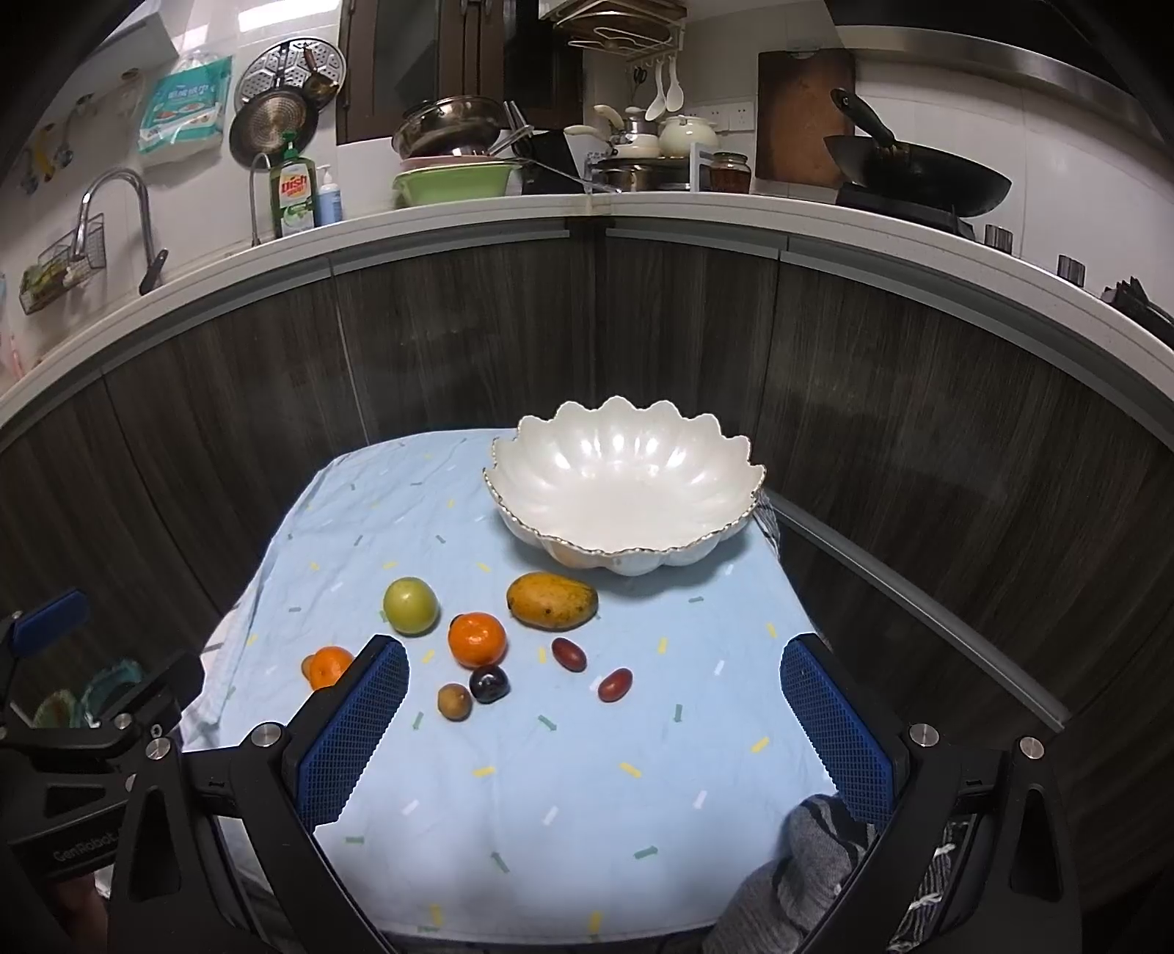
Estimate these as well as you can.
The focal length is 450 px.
Give an estimate of the overall length of the mango. Roughly is fine.
~0.07 m

For my lab report, what is the width of the mango? Roughly is fine.
~0.05 m

Is the mango nearer the camera than the white scalloped bowl, or is it the reverse?
the mango

I want to know how far the mango at pixel (544,601) is from the white scalloped bowl at pixel (625,488). Roughly is fine.
~0.21 m

